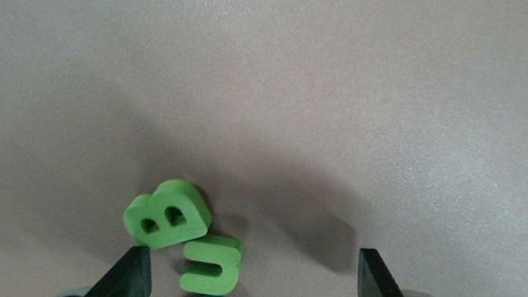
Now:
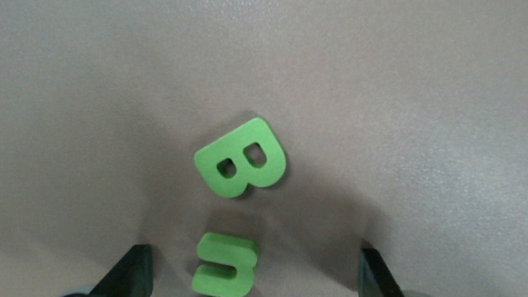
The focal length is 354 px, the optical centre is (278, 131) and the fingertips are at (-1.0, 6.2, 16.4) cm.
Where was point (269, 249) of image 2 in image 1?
[253, 245]
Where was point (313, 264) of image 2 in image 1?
[296, 258]
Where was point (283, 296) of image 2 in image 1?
[267, 290]
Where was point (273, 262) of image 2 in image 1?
[257, 257]
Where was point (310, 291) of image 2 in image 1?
[293, 284]
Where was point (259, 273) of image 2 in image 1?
[243, 269]
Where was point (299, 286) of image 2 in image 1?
[282, 280]
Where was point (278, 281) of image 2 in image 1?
[262, 275]
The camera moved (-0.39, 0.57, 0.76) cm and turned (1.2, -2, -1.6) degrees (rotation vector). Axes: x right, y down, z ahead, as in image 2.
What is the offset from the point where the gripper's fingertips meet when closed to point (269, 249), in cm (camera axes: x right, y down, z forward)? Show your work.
In image 1: (253, 245)
Lens distortion: small
Corrected for the turn = (253, 245) rotated by (-1.2, 2, 1.6) degrees = (262, 252)
Shift in x = 262 - 269 = -7 px, too small to triangulate
Estimated depth ~ 14.4 cm
Right of the camera = (x - centre x) * depth / focal length = (269 - 278) * 14.4 / 354 = -0.4 cm
Down from the camera = (y - centre y) * depth / focal length = (249 - 131) * 14.4 / 354 = 4.8 cm
Offset = (right, down, depth) - fingertips = (-0.4, 4.8, 14.4) - (-1.0, 6.2, 16.4) = (0.6, -1.4, -2.0) cm
Between the fingers? maybe
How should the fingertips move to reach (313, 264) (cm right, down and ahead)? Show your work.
In image 1: (296, 258)
Lens distortion: small
Corrected for the turn = (296, 258) rotated by (-1.2, 2, 1.6) degrees = (305, 267)
Shift in x = 305 - 313 = -8 px, too small to triangulate
Estimated depth ~ 14.4 cm
Right of the camera = (x - centre x) * depth / focal length = (313 - 278) * 14.4 / 354 = 1.4 cm
Down from the camera = (y - centre y) * depth / focal length = (264 - 131) * 14.4 / 354 = 5.4 cm
Offset = (right, down, depth) - fingertips = (1.4, 5.4, 14.4) - (-1.0, 6.2, 16.4) = (2.4, -0.8, -2.0) cm
Between the fingers? maybe
